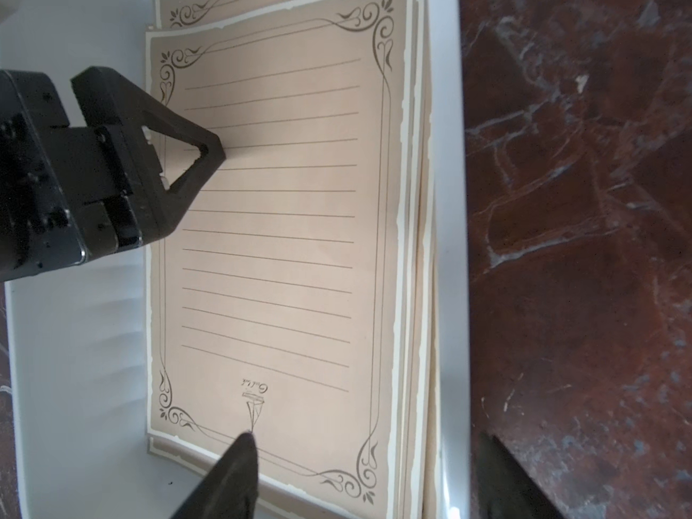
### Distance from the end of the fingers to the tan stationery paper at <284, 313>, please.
Estimated at 0.12 m.

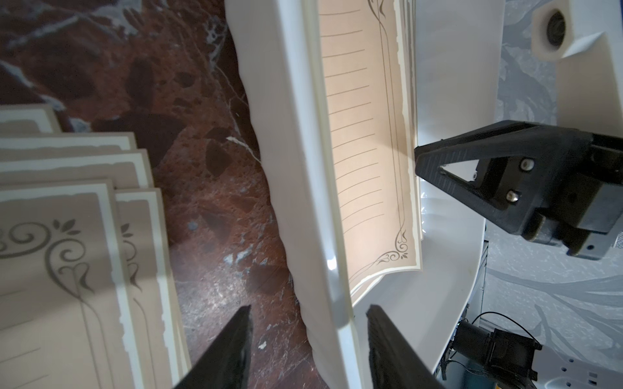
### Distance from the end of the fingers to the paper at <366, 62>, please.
Estimated at 0.18 m.

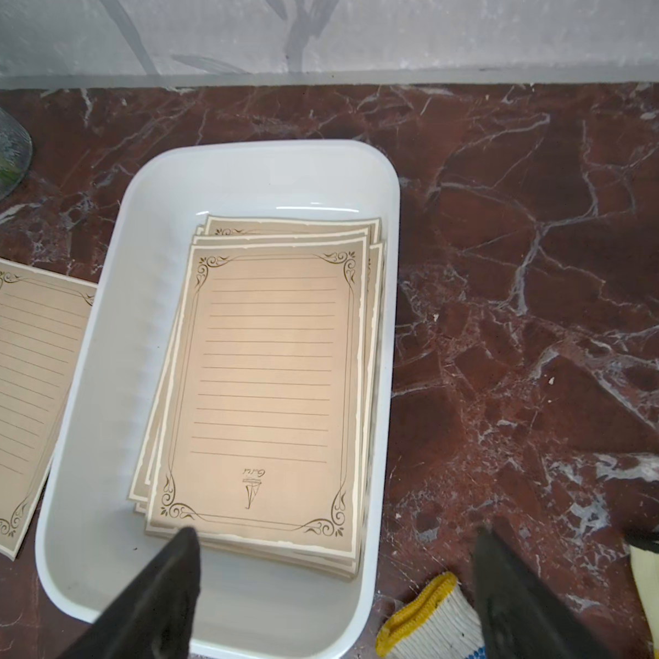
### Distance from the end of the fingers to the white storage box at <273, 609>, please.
Estimated at 0.22 m.

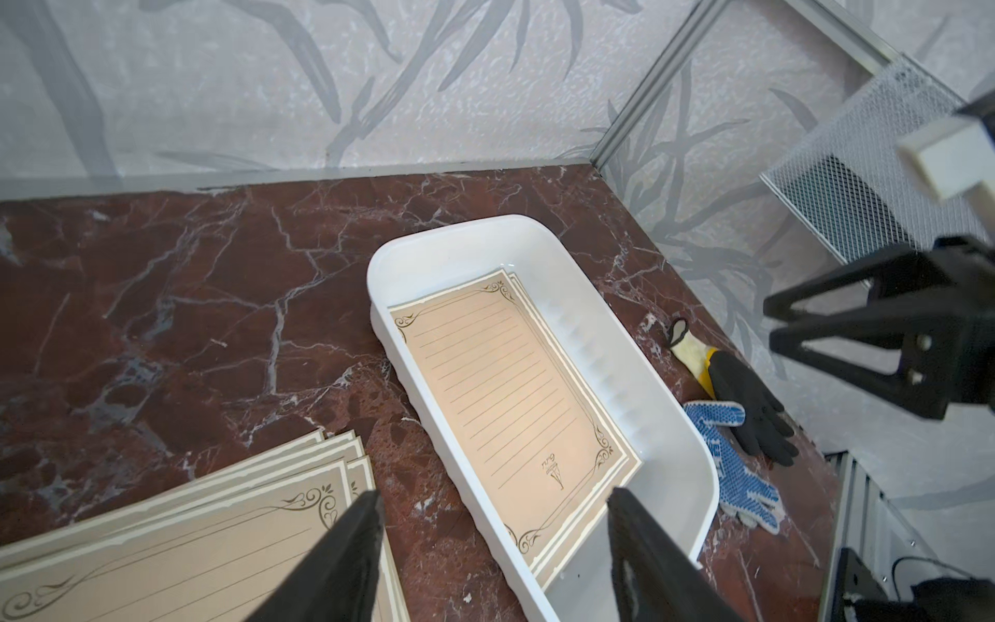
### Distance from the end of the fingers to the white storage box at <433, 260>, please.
Estimated at 0.29 m.

